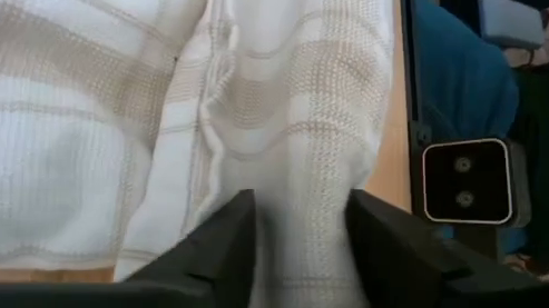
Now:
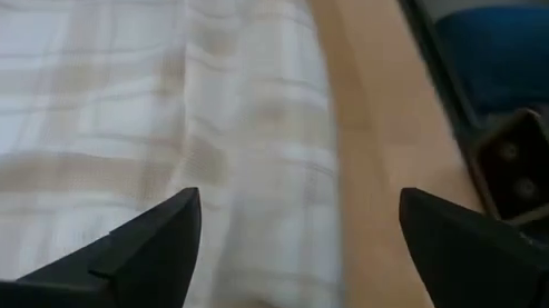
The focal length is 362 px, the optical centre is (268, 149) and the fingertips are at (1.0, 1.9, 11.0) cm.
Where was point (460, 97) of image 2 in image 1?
[417, 93]
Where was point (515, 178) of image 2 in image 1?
[459, 190]
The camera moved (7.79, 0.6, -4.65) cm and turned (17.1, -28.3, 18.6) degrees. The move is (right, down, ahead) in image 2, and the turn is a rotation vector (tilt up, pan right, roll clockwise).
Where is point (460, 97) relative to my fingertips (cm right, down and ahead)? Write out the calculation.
Same point in image 1: (417, 93)
Lens distortion: small
With the camera's turn undone = (417, 93) rotated by (-17.1, 28.3, -18.6) degrees = (674, 102)
Shift in x = 674 - 460 = 214 px
Pixels from centre = 674 - 268 = 406 px
Depth = (focal length × move right - pixels from centre × move ahead) / shift = (362 × 7.79 - 406 × (-4.65)) / 214 = (2819.98 - (-1887.9)) / 214 = 4707.88 / 214 = 22.0 cm
Right of the camera = (x - centre x) × depth / focal length = (460 - 268) × 22.0 / 362 = 11.7 cm
Down from the camera = (y - centre y) × depth / focal length = (97 - 149) × 22.0 / 362 = -3.2 cm
From the fingertips = (right, down, depth) - fingertips = (11.7, -3.2, 22.0) - (1.0, 1.9, 11.0) = (10.7, -5.1, 11.0) cm
Would closing now pinch that exact spot? no
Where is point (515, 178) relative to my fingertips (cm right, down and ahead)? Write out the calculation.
Same point in image 1: (459, 190)
Lens distortion: small
With the camera's turn undone = (459, 190) rotated by (-17.1, 28.3, -18.6) degrees = (871, 215)
Shift in x = 871 - 515 = 356 px
Pixels from centre = 871 - 268 = 603 px
Depth = (focal length × move right - pixels from centre × move ahead) / shift = (362 × 7.79 - 603 × (-4.65)) / 356 = (2819.98 - (-2803.95)) / 356 = 5623.93 / 356 = 15.8 cm
Right of the camera = (x - centre x) × depth / focal length = (515 - 268) × 15.8 / 362 = 10.8 cm
Down from the camera = (y - centre y) × depth / focal length = (178 - 149) × 15.8 / 362 = 1.3 cm
From the fingertips = (right, down, depth) - fingertips = (10.8, 1.3, 15.8) - (1.0, 1.9, 11.0) = (9.8, -0.6, 4.8) cm
Would closing now pinch that exact spot? no
